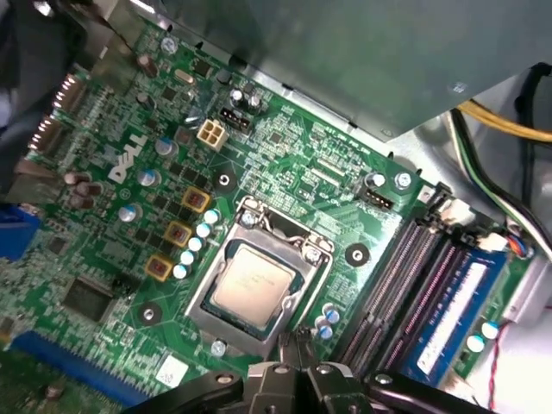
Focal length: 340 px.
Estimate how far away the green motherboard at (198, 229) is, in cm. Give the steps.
Actual span ~ 15.9 cm
Edge pixels: (115, 376), (275, 94)
Apparent span = sqrt((275 - 115)**2 + (376 - 94)**2) = 324 px
Depth = focal length * actual span / apparent span = 340 * 15.9 / 324 = 16.7 cm
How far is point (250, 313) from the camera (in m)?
0.164
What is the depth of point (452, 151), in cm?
17.9
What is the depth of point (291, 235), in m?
0.166
